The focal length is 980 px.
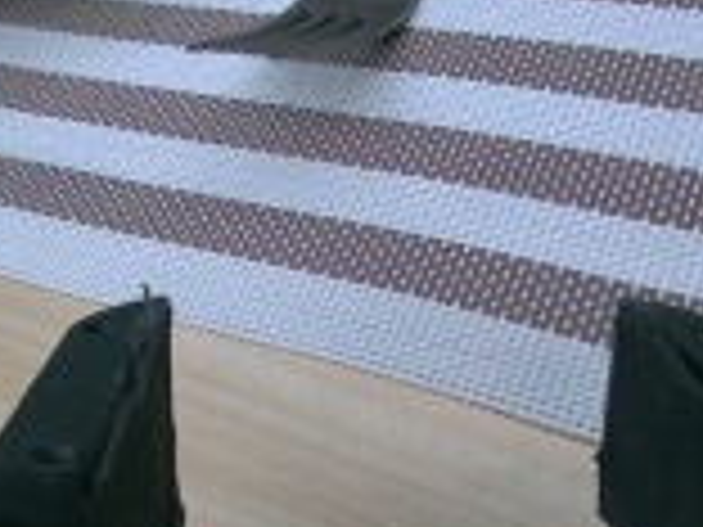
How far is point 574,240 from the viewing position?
0.511 ft

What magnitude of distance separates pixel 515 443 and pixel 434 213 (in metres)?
0.043

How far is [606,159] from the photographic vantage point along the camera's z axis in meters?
0.163

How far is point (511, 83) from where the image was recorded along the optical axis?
0.177m

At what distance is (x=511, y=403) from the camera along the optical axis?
14.3cm

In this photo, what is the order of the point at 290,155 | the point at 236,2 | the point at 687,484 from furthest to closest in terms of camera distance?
1. the point at 236,2
2. the point at 290,155
3. the point at 687,484

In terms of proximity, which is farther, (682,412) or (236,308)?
(236,308)

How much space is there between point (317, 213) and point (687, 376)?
95 mm

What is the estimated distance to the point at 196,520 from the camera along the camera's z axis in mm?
145

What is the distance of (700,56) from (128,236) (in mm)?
105

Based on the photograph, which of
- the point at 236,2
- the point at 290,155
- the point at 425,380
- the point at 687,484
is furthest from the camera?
the point at 236,2

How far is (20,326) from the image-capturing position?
173 millimetres

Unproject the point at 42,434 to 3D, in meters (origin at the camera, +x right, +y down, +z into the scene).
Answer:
(-0.024, 0.013, 0.075)

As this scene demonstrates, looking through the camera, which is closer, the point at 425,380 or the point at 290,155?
the point at 425,380

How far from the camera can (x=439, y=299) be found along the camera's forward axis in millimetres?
156

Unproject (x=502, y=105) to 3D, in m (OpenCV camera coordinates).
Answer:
(0.026, -0.027, 0.175)

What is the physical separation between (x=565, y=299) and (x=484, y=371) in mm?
17

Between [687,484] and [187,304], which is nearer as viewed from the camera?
[687,484]

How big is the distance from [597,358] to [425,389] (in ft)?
0.083

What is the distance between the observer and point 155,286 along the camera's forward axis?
0.171 meters

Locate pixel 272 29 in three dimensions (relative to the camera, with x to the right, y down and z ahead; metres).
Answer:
(-0.015, -0.045, 0.191)

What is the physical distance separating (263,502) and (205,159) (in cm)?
7.0

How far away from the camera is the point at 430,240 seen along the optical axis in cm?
16.2
